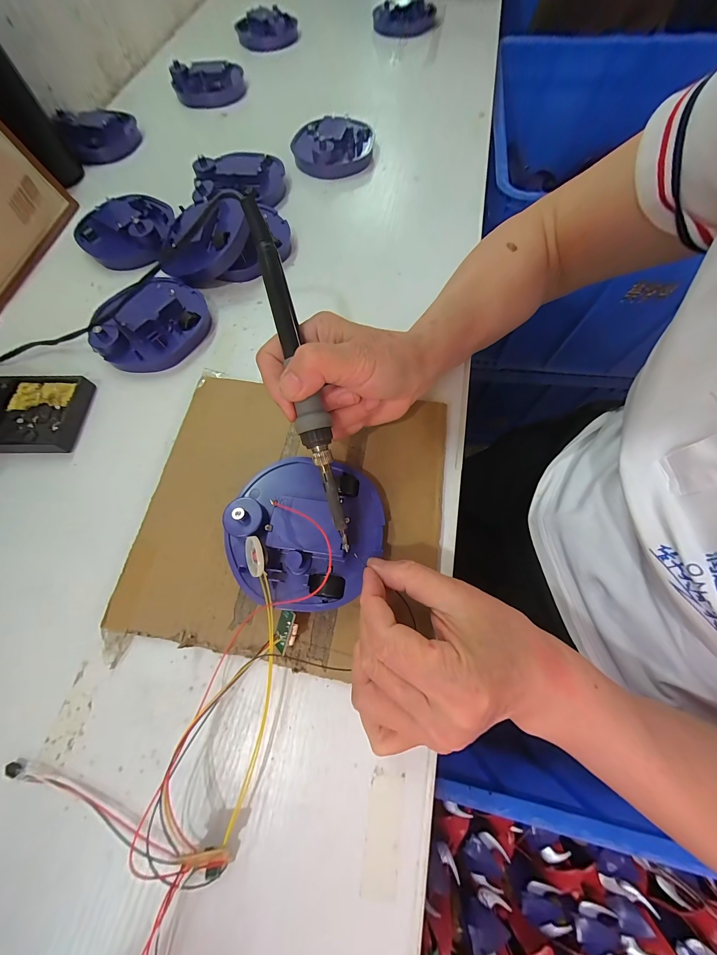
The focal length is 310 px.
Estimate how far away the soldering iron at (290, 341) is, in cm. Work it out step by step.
Edges: (259, 209), (344, 551)
Physical span parallel to the image plane ~ 21.2 cm
Span in the image = sqrt((344 - 259)**2 + (551 - 209)**2) = 352 px
Depth = focal length * physical span / span in the image = 310 * 21.2 / 352 = 18.7 cm
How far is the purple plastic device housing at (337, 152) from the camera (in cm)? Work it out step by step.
Edges: (290, 146), (374, 146)
Physical span parallel to the image plane ~ 11.0 cm
Span in the image = 374 - 290 = 84 px
Depth = focal length * physical span / span in the image = 310 * 11.0 / 84 = 40.6 cm
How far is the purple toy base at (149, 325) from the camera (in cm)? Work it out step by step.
Edges: (112, 365), (199, 292)
Physical span parallel to the image plane ~ 11.1 cm
Span in the image = sqrt((199 - 112)**2 + (365 - 292)**2) = 114 px
Depth = focal length * physical span / span in the image = 310 * 11.1 / 114 = 30.2 cm
